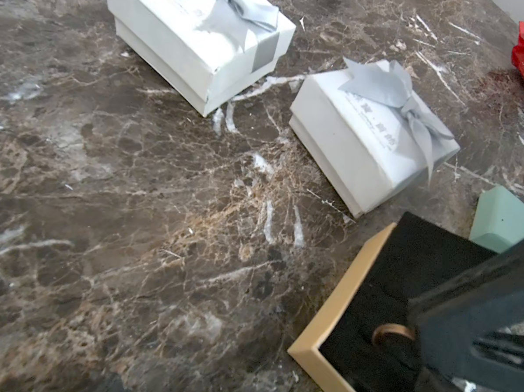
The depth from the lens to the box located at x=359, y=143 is 5.9 inches.
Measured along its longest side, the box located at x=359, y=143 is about 2.9 inches.
